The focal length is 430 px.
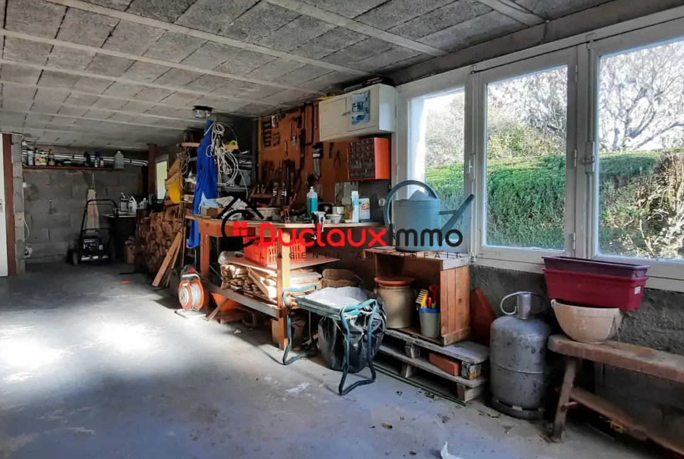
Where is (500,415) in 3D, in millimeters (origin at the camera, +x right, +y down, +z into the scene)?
(897, 1054, 2463)

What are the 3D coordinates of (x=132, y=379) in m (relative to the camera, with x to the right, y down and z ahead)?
(-1.44, 1.03, 2.98)

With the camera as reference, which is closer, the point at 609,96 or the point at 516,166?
the point at 609,96

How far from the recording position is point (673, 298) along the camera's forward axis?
217cm

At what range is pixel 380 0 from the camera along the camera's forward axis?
7.50ft

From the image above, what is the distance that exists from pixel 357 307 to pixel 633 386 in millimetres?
1579

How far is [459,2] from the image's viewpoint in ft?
7.60

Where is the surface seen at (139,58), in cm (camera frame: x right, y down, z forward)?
(-150, -127, 319)

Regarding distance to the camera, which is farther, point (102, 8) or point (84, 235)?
point (84, 235)

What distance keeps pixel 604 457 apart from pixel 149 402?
2.49 m

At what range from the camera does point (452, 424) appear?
2371mm

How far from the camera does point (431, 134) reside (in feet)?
11.1

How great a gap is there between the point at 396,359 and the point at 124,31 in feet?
9.16

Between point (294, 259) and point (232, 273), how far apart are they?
2.33 ft

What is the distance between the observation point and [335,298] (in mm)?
3147

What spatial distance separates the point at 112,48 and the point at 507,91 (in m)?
2.70

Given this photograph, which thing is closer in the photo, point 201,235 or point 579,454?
point 579,454

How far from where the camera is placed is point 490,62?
113 inches

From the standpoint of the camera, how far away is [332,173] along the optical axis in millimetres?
4211

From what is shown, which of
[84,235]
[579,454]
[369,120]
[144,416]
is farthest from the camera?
[84,235]

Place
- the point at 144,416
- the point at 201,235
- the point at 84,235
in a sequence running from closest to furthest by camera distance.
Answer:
the point at 144,416
the point at 201,235
the point at 84,235

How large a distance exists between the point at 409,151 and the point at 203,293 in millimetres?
2662

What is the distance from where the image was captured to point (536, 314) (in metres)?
2.63
